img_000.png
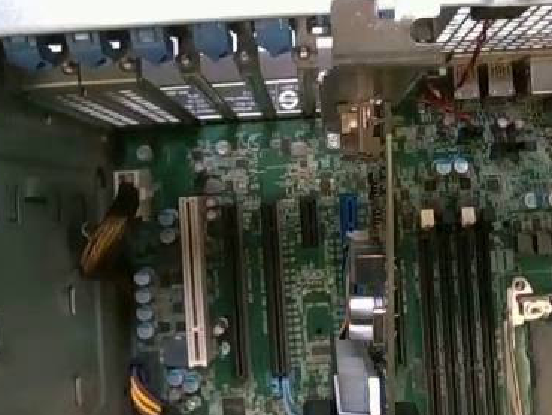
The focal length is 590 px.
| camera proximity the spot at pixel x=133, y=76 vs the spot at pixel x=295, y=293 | spot at pixel x=133, y=76 |
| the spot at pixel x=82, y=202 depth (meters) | 0.28 |
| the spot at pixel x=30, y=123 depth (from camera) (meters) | 0.23 |
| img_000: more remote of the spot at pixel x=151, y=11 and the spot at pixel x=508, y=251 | spot at pixel x=508, y=251 |
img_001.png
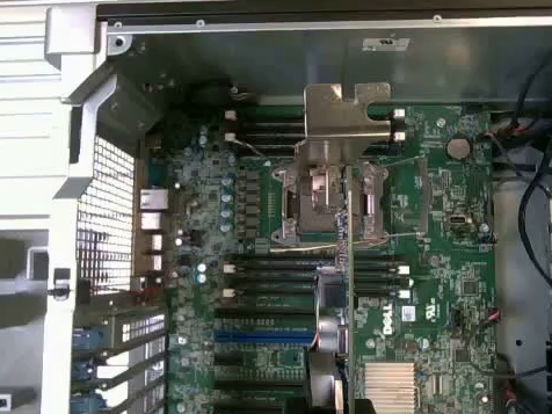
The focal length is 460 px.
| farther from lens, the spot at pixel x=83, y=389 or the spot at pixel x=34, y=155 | spot at pixel x=34, y=155 |
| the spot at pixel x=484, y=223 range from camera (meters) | 0.38 |
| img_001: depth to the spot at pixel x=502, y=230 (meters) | 0.39 |
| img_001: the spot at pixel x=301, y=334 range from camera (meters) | 0.39 |
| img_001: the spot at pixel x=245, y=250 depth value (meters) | 0.41 |
